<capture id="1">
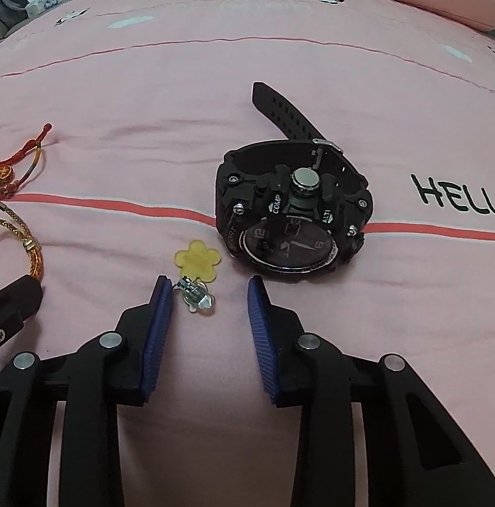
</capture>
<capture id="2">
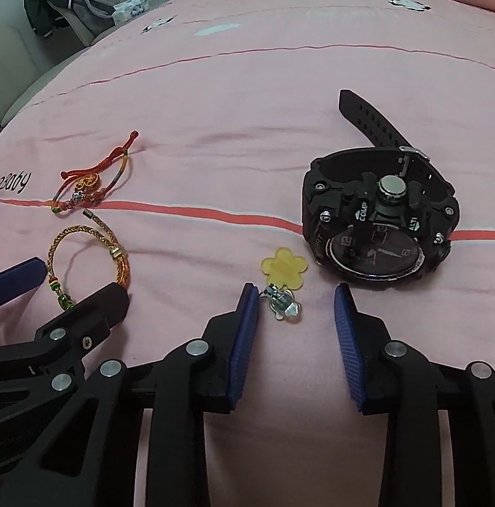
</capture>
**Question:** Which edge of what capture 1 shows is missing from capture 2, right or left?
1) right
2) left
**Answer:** 1) right

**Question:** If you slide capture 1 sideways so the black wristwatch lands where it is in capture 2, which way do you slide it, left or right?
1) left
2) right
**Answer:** 2) right

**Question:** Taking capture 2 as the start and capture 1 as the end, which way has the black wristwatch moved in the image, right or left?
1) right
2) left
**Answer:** 2) left

